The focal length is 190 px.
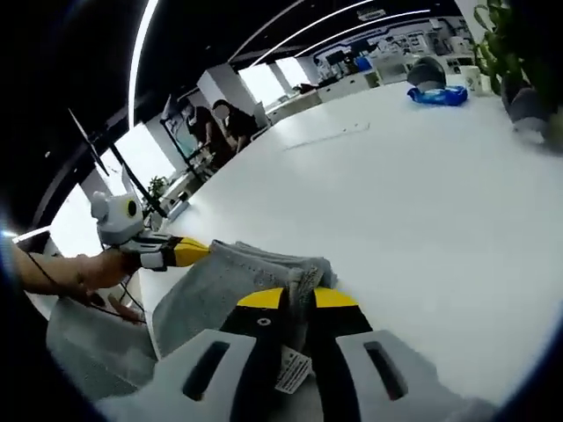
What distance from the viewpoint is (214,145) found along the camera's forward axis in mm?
2093

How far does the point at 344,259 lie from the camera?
163mm

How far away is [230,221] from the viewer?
350mm

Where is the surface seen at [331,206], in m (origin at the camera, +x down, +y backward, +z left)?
(0.002, -0.233, -0.050)

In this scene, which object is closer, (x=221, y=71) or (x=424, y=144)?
(x=424, y=144)

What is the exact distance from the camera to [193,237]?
0.386 metres

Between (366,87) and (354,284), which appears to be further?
(366,87)

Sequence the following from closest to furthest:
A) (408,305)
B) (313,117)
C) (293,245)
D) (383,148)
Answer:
(408,305) < (293,245) < (383,148) < (313,117)

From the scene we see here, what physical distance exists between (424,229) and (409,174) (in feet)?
0.296

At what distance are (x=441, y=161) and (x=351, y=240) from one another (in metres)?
0.165

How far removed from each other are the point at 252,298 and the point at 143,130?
17.228 feet

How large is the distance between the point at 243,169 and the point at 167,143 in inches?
180.19

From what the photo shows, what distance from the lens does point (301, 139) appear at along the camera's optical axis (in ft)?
1.771

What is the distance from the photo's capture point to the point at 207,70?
127.92 inches

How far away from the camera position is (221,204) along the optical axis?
454 millimetres

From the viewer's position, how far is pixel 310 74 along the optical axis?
5.471m

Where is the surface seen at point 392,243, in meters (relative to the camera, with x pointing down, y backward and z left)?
(0.035, -0.147, -0.090)

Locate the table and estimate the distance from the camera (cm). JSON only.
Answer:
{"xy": [396, 193], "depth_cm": 18.9}

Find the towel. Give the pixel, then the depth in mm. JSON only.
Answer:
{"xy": [224, 281], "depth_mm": 168}
